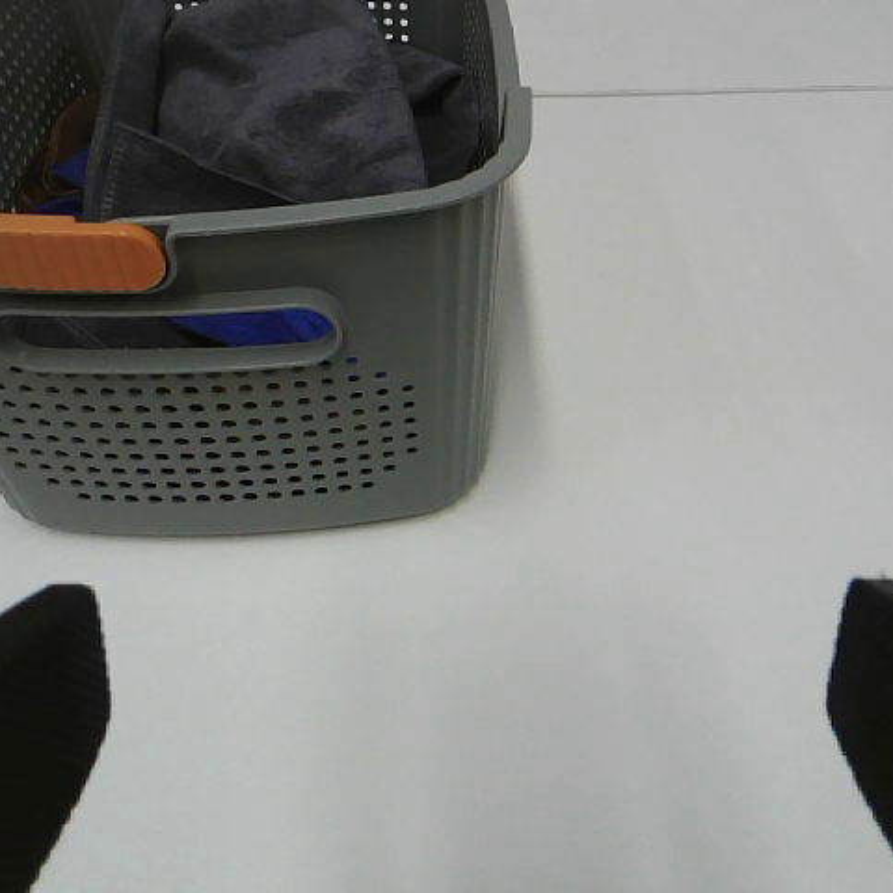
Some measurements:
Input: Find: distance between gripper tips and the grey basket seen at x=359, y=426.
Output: I estimate 0.258 m.
